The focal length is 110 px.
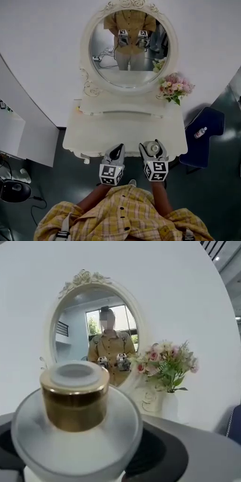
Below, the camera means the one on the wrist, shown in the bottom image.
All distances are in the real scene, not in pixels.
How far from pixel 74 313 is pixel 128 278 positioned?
1.090 feet

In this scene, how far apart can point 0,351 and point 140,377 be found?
1.042m

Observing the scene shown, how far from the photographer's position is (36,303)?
51.8cm

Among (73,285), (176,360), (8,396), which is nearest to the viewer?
(176,360)

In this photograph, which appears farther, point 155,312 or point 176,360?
point 155,312

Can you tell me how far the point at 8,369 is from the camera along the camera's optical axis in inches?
21.56

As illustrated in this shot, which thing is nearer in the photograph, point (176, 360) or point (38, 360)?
point (176, 360)

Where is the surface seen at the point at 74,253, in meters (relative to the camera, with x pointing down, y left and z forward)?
(-0.694, 0.230, 0.497)

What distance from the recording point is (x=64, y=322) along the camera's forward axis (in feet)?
1.748

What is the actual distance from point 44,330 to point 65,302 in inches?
7.80

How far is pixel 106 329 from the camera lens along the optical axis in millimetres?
530

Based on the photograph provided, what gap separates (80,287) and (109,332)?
11.46 inches

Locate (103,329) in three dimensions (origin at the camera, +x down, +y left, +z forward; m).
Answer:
(-0.153, 0.079, 0.531)

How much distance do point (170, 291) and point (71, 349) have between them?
0.579m

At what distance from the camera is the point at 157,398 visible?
1.636 feet

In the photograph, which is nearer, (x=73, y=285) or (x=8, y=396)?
(x=73, y=285)

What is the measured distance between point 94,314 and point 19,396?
0.741 m

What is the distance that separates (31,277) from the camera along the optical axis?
519 millimetres

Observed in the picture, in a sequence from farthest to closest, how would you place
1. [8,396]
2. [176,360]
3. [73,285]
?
[8,396], [73,285], [176,360]

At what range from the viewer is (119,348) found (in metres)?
0.526

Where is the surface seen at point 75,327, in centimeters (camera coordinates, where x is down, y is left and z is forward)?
(-18.0, 22.6, 53.5)

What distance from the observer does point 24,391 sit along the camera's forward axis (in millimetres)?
536

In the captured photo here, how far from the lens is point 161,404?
49.7 centimetres
